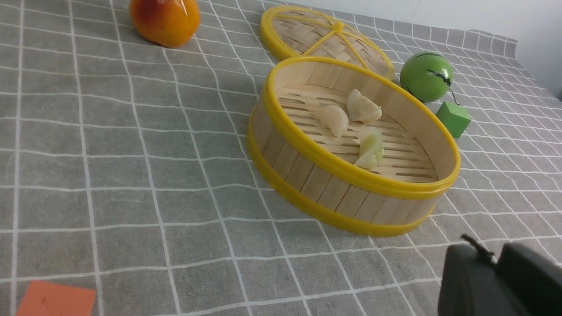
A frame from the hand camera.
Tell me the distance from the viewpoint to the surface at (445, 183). 46.3 cm
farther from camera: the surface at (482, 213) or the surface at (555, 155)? the surface at (555, 155)
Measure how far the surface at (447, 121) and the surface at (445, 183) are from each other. 23.8 cm
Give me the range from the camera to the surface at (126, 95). 49.0 cm
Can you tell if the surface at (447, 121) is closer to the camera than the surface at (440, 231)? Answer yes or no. no
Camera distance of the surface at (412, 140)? 55.2 cm
